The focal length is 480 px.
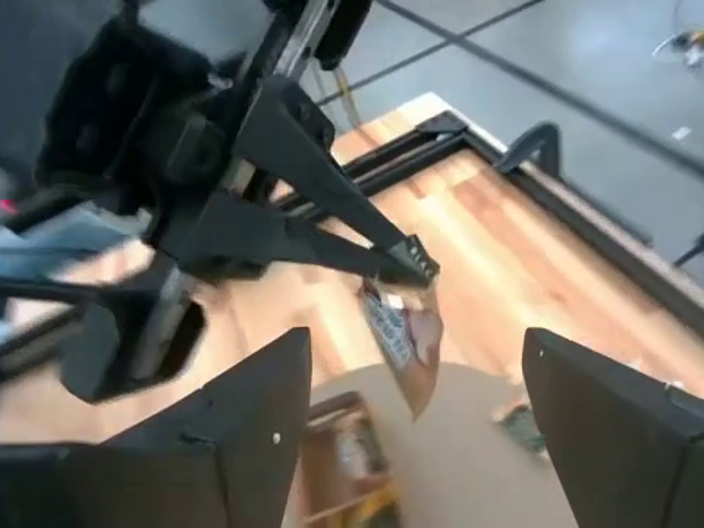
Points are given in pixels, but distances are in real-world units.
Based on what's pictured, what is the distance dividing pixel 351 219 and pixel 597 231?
433 mm

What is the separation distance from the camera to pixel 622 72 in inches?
82.37

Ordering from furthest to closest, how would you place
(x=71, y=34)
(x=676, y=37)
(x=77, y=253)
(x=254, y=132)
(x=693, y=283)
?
(x=676, y=37) > (x=77, y=253) > (x=693, y=283) > (x=254, y=132) > (x=71, y=34)

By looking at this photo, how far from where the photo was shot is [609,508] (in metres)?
0.073

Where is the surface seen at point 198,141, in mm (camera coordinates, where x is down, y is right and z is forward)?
(-38, -47, 149)

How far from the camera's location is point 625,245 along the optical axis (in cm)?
47.5

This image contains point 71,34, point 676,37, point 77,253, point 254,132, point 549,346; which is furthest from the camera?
point 676,37

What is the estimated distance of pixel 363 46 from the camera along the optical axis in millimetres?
3112

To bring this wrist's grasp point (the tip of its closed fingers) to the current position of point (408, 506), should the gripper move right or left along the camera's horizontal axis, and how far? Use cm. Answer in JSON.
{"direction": "right", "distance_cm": 3.1}

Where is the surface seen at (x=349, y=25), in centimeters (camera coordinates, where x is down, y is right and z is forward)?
(-9.9, -0.1, 19.8)

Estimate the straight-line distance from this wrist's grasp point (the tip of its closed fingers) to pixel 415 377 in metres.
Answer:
0.067

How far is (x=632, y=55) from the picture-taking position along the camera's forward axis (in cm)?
216.2

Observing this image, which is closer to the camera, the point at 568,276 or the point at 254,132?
the point at 254,132

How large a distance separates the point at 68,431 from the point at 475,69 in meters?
2.488

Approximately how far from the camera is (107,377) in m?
0.161

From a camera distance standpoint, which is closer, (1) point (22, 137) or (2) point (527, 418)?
(1) point (22, 137)

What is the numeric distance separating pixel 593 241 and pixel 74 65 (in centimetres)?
49.8

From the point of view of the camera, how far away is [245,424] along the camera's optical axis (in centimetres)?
6.5

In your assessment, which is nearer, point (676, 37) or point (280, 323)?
point (280, 323)

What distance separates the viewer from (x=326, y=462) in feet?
1.256

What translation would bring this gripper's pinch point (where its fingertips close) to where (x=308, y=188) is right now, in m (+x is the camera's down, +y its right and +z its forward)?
(-0.044, -0.030, 0.049)

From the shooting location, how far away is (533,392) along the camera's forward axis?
100 millimetres

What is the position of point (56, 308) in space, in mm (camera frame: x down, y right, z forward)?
(64, -419, 694)

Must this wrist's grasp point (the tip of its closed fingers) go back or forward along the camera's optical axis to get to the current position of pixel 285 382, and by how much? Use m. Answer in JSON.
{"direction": "back", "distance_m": 0.026}

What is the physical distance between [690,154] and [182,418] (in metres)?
2.059

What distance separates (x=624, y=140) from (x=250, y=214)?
2039mm

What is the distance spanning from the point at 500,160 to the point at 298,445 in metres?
0.571
